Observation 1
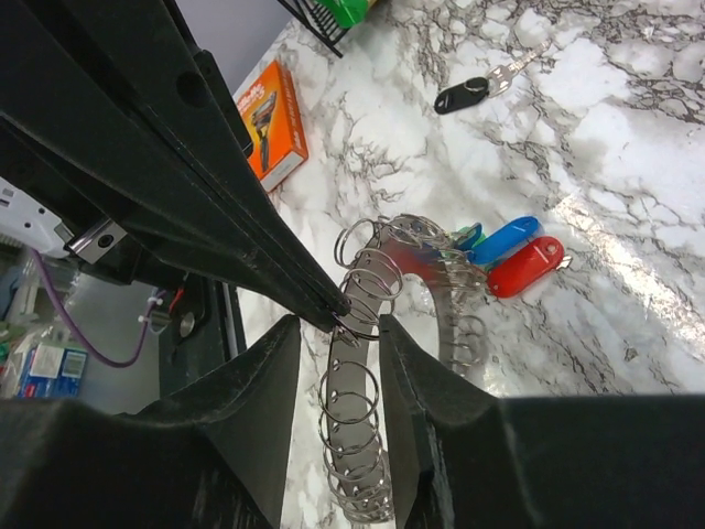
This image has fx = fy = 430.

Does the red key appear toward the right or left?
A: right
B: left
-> A: right
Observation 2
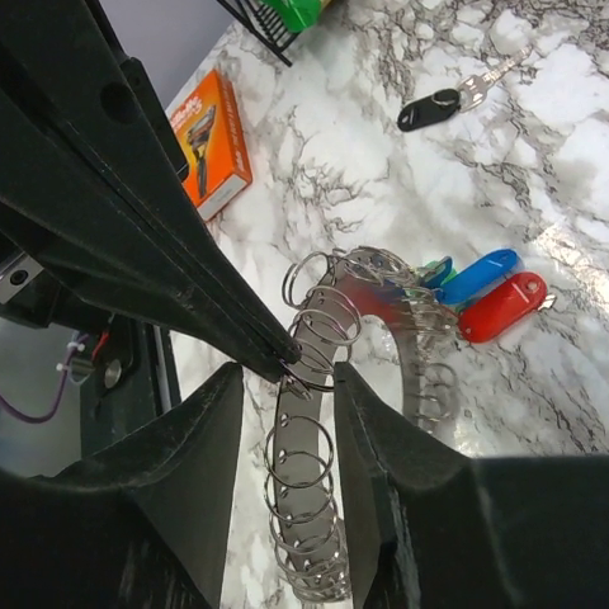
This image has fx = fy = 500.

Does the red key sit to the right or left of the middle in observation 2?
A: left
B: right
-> B: right
